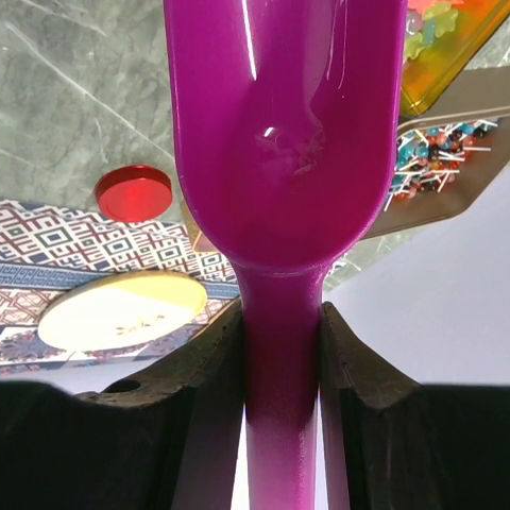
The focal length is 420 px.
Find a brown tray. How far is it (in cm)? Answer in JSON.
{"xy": [482, 92], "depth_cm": 37.7}
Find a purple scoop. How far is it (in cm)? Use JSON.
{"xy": [286, 85], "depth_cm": 10.8}
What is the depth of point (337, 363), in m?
0.087
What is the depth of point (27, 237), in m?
0.368
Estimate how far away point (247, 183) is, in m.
0.107
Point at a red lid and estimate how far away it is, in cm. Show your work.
Pixel: (133, 193)
Endpoints: (95, 193), (171, 193)
Span in pixels = 171 - 95 = 76 px
Physical span ≈ 6.1 cm
Distance from the camera = focal length * physical span / span in pixels = 420 * 6.1 / 76 = 33.7 cm
